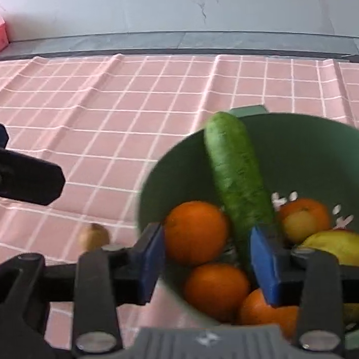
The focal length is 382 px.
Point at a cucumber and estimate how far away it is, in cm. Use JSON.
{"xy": [238, 173], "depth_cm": 25.8}
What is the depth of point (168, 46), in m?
1.647
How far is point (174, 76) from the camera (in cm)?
54.5
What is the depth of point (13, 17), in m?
1.833
